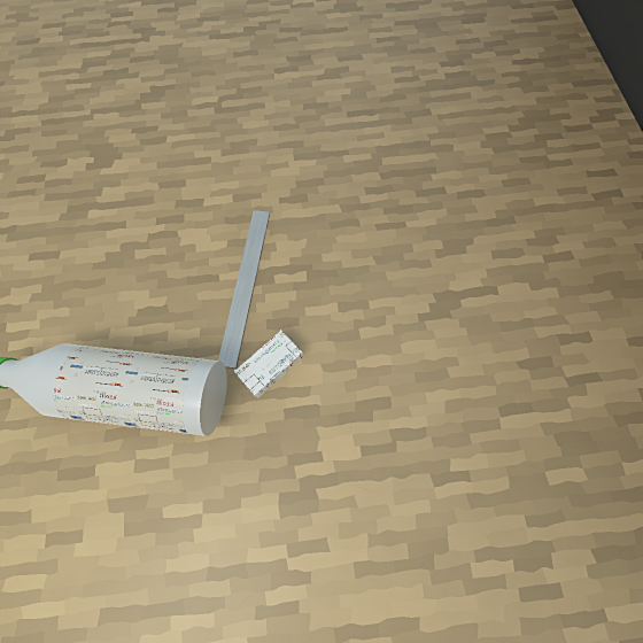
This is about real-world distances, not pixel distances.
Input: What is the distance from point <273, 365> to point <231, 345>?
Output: 5.7 centimetres
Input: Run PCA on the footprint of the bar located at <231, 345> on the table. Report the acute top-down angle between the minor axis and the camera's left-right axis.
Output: 11°
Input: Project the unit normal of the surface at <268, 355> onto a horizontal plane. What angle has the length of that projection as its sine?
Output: 0°
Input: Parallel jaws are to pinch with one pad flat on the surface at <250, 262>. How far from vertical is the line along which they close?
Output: 1°
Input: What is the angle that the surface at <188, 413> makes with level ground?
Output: 34°
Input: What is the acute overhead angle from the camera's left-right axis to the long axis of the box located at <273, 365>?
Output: 43°
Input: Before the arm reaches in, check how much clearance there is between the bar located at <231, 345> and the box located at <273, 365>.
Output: 0.7 centimetres
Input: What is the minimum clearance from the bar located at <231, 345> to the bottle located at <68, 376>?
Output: 1.3 centimetres
